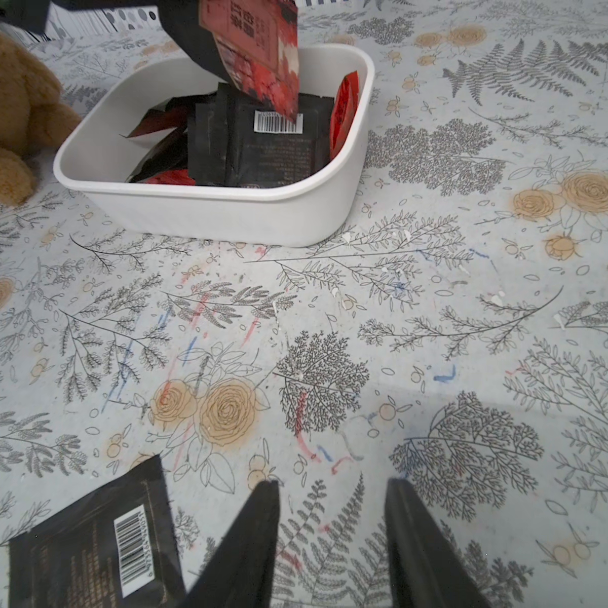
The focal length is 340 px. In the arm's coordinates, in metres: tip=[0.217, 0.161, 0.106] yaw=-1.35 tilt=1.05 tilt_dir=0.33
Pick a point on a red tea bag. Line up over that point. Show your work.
Red tea bag: at (348, 96)
Where the gripper would land: (368, 518)
Gap right in the image ≈ 0.006 m, ignoring height (the point only appears left of the landing spot because of the viewpoint)
Gap up in the image ≈ 0.253 m
Image right, in the arm's axes = (cos(yaw), sin(yaw)) = (cos(-1.35), sin(-1.35)) = (0.219, -0.976)
Image up, in the arm's axes = (-sin(yaw), cos(yaw)) = (0.976, 0.219)
Move = gap right × image right + gap up × image up = 0.006 × (0.219, -0.976) + 0.253 × (0.976, 0.219) = (0.248, 0.050) m
Goal = tip + move = (0.217, 0.161) + (0.248, 0.050) = (0.465, 0.211) m
Length of the move = √(0.248² + 0.050²) = 0.253 m
Lined up to begin with (within 0.02 m)? 0.253 ≥ 0.02, so no
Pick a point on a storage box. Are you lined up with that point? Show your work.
Storage box: at (291, 216)
Where the gripper would land: (368, 518)
Gap right in the image ≈ -0.038 m
Gap up in the image ≈ 0.159 m
Image right, in the arm's axes = (cos(yaw), sin(yaw)) = (cos(-1.35), sin(-1.35)) = (0.219, -0.976)
Image up, in the arm's axes = (-sin(yaw), cos(yaw)) = (0.976, 0.219)
Move = gap right × image right + gap up × image up = -0.038 × (0.219, -0.976) + 0.159 × (0.976, 0.219) = (0.147, 0.072) m
Goal = tip + move = (0.217, 0.161) + (0.147, 0.072) = (0.364, 0.233) m
Length of the move = √(0.147² + 0.072²) = 0.164 m
Lined up (within 0.02 m)? 0.164 ≥ 0.02, so no
